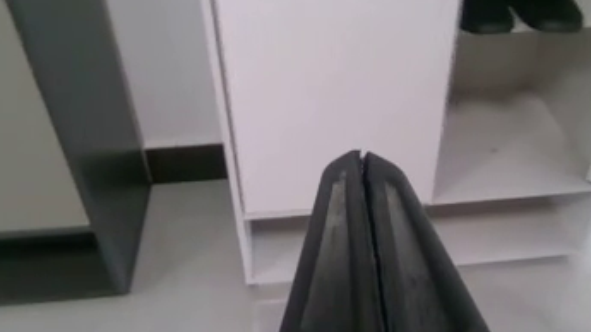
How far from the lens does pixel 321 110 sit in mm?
658

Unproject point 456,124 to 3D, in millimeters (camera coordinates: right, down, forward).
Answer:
(256, -67, 898)

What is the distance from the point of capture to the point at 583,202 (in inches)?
32.60

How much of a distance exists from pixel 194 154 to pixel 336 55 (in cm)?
48.5

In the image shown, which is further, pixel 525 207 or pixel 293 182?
pixel 525 207

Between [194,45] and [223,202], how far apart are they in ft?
0.90

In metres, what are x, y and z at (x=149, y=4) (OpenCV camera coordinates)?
(-0.216, -0.240, 0.863)

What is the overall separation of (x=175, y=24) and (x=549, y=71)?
0.59 m

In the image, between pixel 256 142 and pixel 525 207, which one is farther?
pixel 525 207

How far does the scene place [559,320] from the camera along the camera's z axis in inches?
31.01

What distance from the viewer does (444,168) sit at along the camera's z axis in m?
0.83

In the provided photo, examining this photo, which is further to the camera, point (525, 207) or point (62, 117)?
point (525, 207)

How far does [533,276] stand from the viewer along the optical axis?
0.84m

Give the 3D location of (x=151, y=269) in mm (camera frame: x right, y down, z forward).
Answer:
(-226, 163, 893)

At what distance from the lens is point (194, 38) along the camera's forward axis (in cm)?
89.9

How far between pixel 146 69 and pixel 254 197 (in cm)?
33.3

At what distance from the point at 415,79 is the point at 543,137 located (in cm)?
33.8

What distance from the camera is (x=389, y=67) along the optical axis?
0.63m

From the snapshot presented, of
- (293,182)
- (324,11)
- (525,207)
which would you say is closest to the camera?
(324,11)

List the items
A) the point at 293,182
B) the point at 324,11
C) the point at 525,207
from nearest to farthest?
1. the point at 324,11
2. the point at 293,182
3. the point at 525,207

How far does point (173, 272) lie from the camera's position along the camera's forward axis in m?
0.89

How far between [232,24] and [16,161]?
30.9 cm

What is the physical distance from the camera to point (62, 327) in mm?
819
